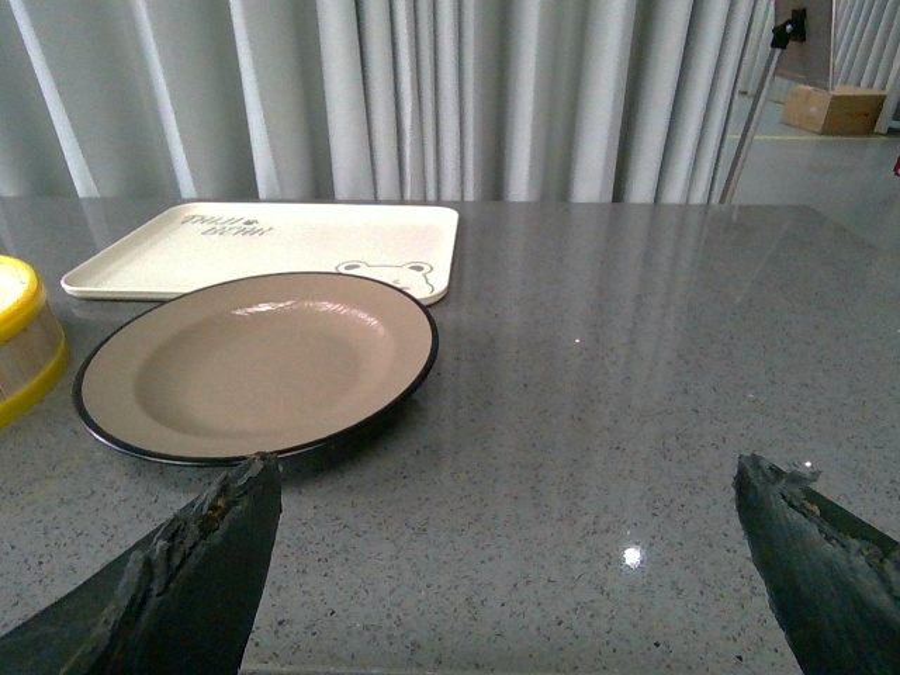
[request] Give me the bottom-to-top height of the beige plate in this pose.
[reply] 47 millimetres
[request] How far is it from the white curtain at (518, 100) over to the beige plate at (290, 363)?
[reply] 527 millimetres
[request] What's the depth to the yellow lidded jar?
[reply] 389 millimetres
